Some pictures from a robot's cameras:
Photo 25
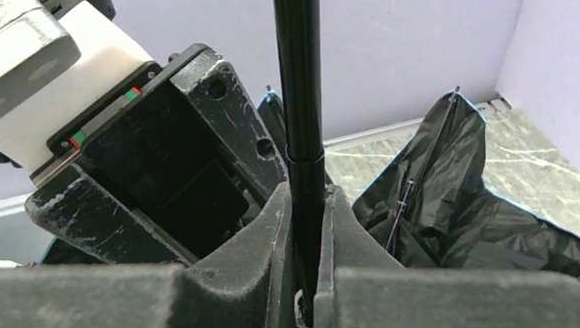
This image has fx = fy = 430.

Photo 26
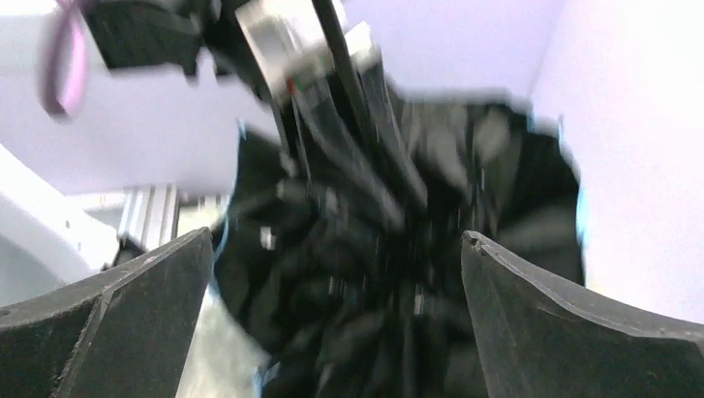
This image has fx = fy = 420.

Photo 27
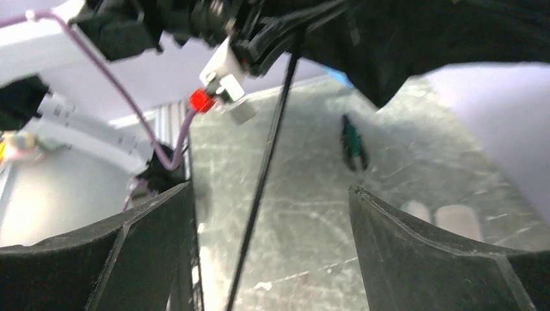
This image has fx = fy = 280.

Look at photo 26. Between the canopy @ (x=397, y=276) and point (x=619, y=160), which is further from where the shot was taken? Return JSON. {"value": "point (x=619, y=160)"}
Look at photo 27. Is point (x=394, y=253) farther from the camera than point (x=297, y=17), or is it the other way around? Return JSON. {"value": "point (x=297, y=17)"}
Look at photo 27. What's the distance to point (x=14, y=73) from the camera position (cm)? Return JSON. {"value_cm": 34.9}
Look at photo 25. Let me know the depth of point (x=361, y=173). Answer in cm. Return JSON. {"value_cm": 69.6}
